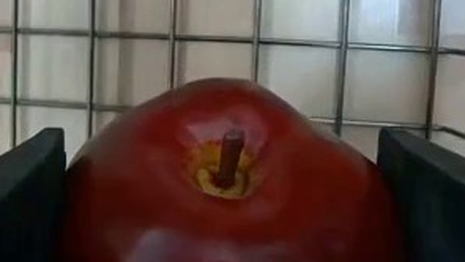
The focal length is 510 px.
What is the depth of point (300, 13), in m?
0.169
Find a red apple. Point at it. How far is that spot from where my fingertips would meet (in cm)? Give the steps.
Where the fingertips would meet: pixel (225, 150), depth ≈ 11.0 cm
Red apple: pixel (234, 240), depth ≈ 7.9 cm
Forward = object depth - fingertip depth = 7.9 - 11.0 = -3.1 cm
Right of the fingertips ≈ -0.1 cm
Down from the fingertips ≈ 0.9 cm
Straight-line distance = sqrt(forward^2 + right^2 + down^2) = sqrt((-3.1)^2 + (-0.1)^2 + 0.9^2) = 3.2 cm
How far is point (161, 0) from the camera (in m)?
0.175
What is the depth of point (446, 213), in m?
0.081
